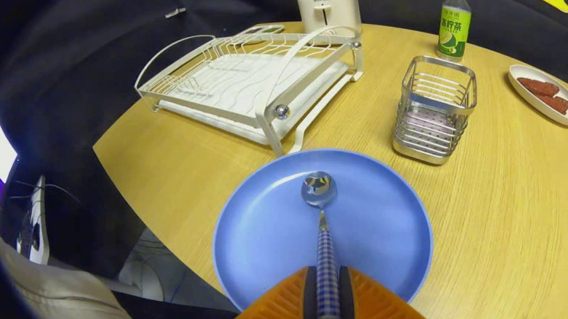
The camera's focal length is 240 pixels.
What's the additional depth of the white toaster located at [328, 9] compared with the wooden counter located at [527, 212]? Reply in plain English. 9.9 in, approximately.
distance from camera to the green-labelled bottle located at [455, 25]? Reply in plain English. About 11.6 in.
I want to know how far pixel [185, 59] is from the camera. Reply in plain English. Around 20.3 in.
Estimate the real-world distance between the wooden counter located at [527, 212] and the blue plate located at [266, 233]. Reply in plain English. Just about 11.2 in.
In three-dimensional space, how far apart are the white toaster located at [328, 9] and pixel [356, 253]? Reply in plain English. My estimate is 19.8 in.
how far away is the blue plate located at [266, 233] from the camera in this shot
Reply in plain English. That's 8.7 in.
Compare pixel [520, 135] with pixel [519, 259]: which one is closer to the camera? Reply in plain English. Pixel [519, 259], it seems.
